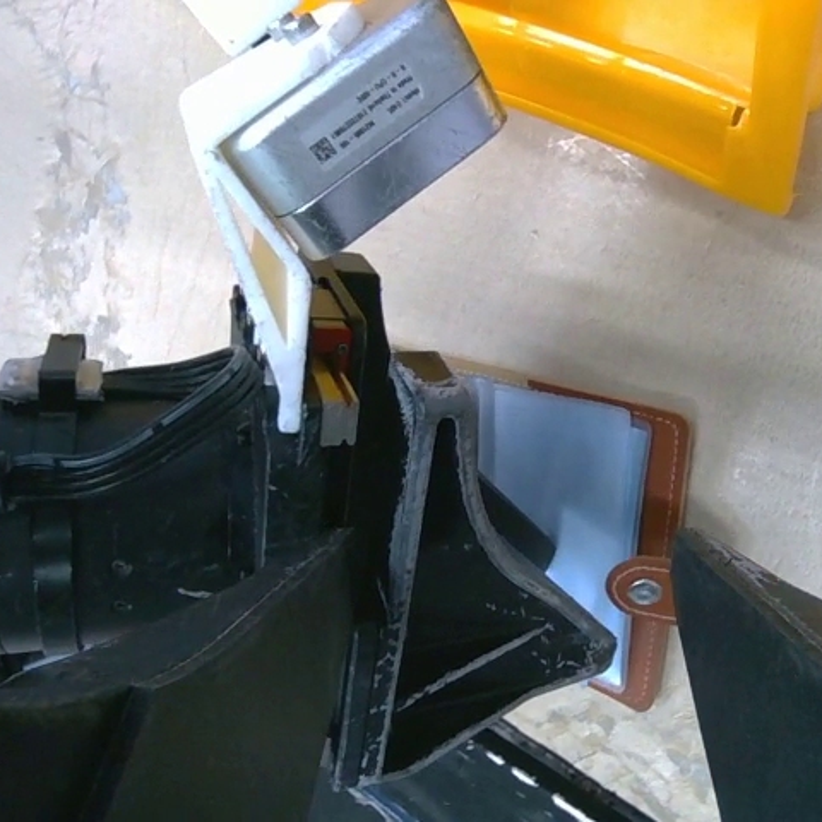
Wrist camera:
distance from fingertips to the adjoining yellow bin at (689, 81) (centimeters)? Round it. Answer: 11
